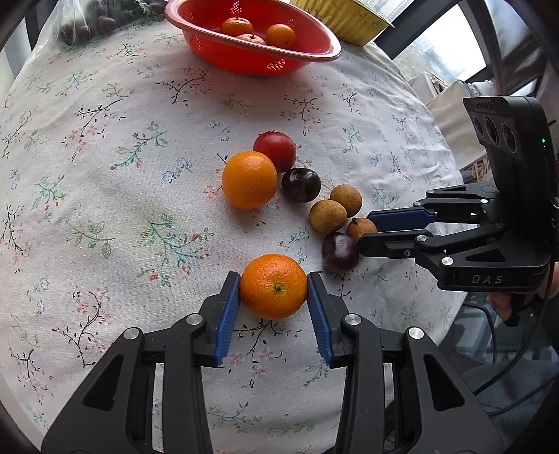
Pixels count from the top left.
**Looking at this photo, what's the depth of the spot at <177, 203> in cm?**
12.9

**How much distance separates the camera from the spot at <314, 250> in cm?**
16.0

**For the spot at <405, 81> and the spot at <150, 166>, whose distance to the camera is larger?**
spot at <405, 81>

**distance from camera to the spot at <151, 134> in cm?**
13.4

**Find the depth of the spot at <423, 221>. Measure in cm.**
14.5

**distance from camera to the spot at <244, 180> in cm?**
12.1

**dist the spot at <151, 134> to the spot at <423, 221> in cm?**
22.3

